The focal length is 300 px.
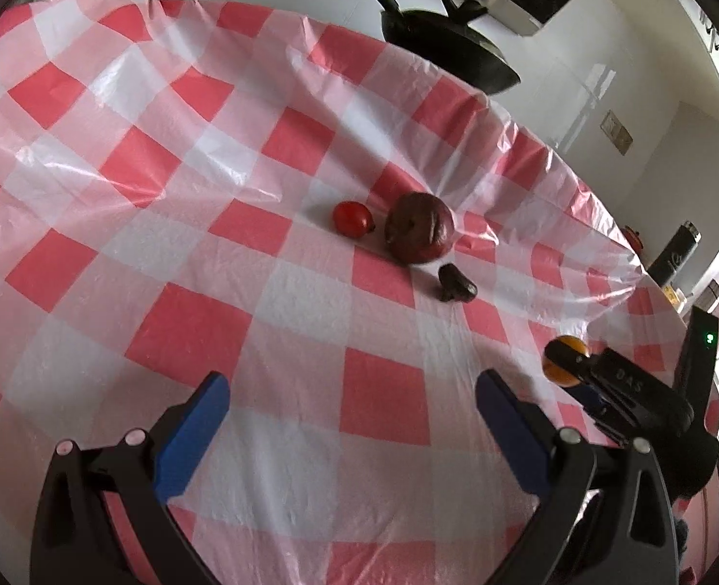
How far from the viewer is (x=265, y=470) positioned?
0.107 meters

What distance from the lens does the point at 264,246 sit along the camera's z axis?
20.7 cm

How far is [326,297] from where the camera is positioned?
0.199 meters

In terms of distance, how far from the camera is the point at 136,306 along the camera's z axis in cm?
12.8

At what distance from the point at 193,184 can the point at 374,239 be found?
0.170 metres

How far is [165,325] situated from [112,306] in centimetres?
3.5

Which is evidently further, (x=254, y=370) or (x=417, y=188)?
(x=417, y=188)

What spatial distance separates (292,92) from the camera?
0.224 meters

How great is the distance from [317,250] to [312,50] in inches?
7.33

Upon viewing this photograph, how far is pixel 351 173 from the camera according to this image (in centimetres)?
27.4

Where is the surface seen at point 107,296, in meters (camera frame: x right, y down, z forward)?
(-0.138, 0.003, 0.120)

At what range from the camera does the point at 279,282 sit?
0.622 feet

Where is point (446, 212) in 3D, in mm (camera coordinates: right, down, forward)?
(76, -70, 248)

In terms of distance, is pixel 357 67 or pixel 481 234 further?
pixel 481 234

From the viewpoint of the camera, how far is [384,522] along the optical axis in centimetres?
10.9

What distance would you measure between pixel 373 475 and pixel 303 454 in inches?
1.43

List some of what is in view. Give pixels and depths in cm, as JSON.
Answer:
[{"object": "little red tomato", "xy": [351, 218], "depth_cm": 25.2}, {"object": "dark red apple", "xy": [419, 234], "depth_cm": 24.2}, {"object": "small dark fruit", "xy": [455, 285], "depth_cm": 24.9}, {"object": "tablecloth", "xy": [209, 213], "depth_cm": 20.4}, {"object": "black pan", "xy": [446, 43], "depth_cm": 34.1}]

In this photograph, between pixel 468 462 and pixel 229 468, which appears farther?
pixel 468 462
